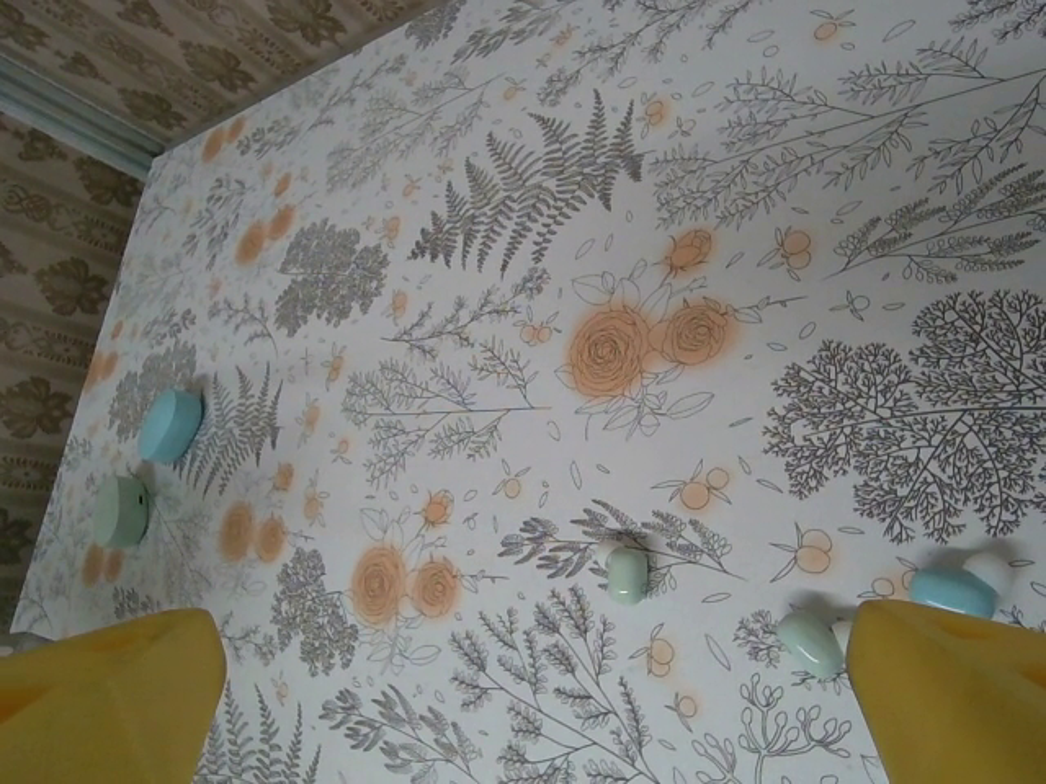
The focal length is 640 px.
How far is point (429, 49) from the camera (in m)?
0.444
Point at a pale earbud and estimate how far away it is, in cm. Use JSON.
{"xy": [809, 637], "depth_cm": 20.6}
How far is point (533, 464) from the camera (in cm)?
29.7
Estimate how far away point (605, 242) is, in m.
0.307
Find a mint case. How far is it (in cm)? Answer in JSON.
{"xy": [121, 508], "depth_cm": 48.7}
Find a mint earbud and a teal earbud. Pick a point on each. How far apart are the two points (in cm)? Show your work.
Mint earbud: pixel (626, 572), depth ≈ 24.7 cm
Teal earbud: pixel (953, 592), depth ≈ 18.5 cm
Difference in the image plane ≈ 8.7 cm
Depth difference = 24.7 - 18.5 = 6.2 cm
Total distance = sqrt(difference in the image plane^2 + depth difference^2) = sqrt(8.7^2 + 6.2^2) = 10.7 cm
